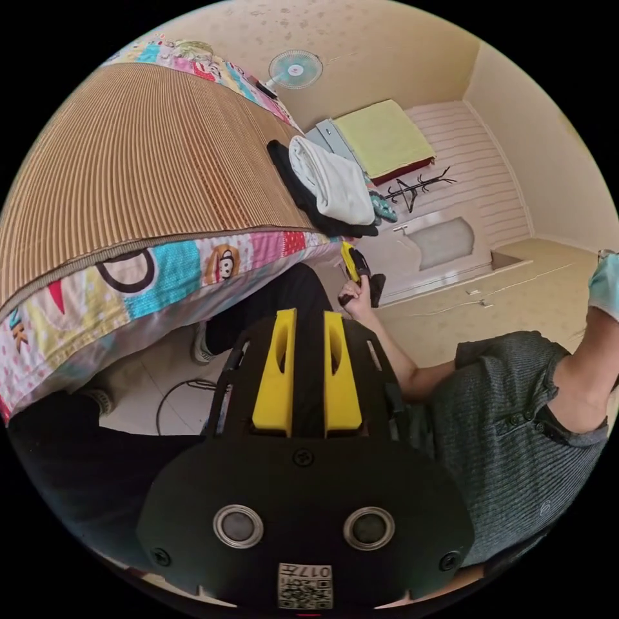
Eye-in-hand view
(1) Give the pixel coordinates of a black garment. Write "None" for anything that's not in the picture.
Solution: (293, 184)
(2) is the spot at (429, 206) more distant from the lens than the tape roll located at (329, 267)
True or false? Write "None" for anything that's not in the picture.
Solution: None
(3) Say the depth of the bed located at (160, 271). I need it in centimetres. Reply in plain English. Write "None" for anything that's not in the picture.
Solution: Roughly 19.9cm from the viewpoint.
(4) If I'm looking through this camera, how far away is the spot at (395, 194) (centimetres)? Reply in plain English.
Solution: Estimated at 200.5cm.
